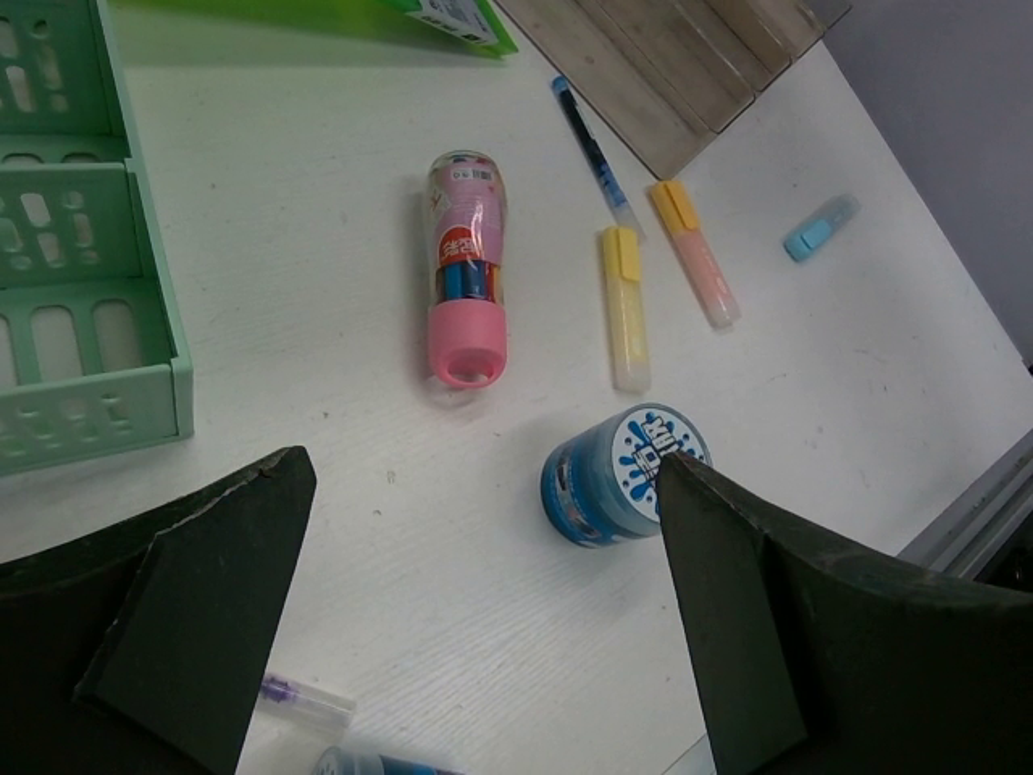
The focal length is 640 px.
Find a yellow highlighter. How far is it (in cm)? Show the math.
Pixel: (622, 265)
Edges: (617, 226), (634, 392)
Apparent size = sqrt((634 - 617)^2 + (392 - 226)^2) = 167 px
Real size: about 11.5 cm
Depth = focal length * real size / apparent size = 640 * 11.5 / 167 = 44.1 cm
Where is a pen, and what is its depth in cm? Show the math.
Pixel: (625, 218)
Edges: (555, 78), (630, 228)
Apparent size = sqrt((630 - 555)^2 + (228 - 78)^2) = 168 px
Real size: about 12.9 cm
Depth = focal length * real size / apparent size = 640 * 12.9 / 168 = 49.1 cm
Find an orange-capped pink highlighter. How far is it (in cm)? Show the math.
Pixel: (669, 194)
Edges: (663, 182), (729, 325)
Apparent size = sqrt((729 - 663)^2 + (325 - 182)^2) = 157 px
Real size: about 11.6 cm
Depth = focal length * real size / apparent size = 640 * 11.6 / 157 = 47.3 cm
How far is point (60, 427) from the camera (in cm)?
22.8
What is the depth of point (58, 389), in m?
0.201
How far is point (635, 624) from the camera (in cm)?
35.5
